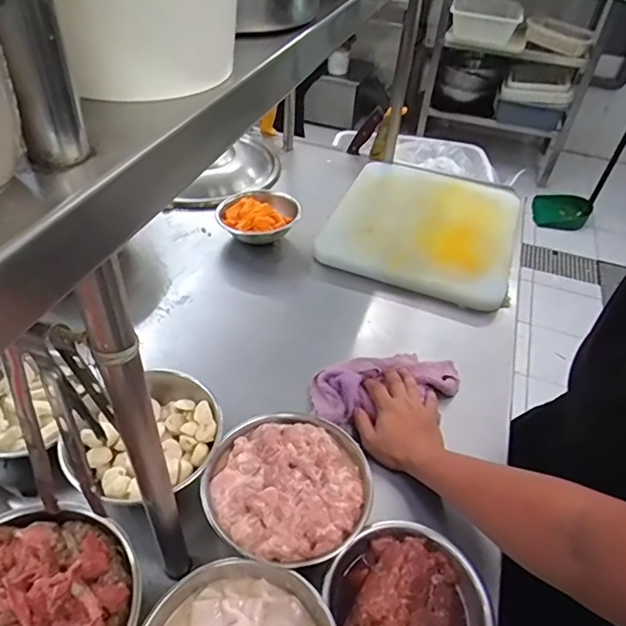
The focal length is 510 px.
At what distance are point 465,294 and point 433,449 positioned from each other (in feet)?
1.201

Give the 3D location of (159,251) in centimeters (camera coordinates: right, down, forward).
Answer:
(-29.5, -11.7, 97.8)

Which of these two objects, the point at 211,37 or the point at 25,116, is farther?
the point at 211,37

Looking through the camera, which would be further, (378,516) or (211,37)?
(378,516)

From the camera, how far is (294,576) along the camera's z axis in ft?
1.532

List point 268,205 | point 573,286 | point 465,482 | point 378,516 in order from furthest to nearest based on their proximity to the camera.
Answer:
point 573,286 → point 268,205 → point 378,516 → point 465,482

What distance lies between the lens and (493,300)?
2.961 ft

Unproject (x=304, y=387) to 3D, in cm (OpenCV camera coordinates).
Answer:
(-1.2, 10.5, 71.8)

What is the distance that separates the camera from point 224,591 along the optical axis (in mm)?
469

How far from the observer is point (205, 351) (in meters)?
0.770

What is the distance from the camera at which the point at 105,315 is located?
0.280 meters

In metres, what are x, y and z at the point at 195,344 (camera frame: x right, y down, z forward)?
(-0.180, 0.048, 0.781)

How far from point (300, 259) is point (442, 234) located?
0.965ft

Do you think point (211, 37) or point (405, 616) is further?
point (405, 616)

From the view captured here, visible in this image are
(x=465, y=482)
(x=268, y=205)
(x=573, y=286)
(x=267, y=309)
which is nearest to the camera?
(x=465, y=482)

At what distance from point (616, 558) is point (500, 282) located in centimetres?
65.4

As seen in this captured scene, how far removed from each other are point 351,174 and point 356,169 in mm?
26

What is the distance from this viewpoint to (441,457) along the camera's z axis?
0.589 meters

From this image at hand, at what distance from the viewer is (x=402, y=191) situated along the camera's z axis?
1062 millimetres

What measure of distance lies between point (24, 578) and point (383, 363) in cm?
49.5

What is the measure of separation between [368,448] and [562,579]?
0.272 metres

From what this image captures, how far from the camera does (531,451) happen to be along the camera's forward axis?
0.800 m

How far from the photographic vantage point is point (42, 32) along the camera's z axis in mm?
189
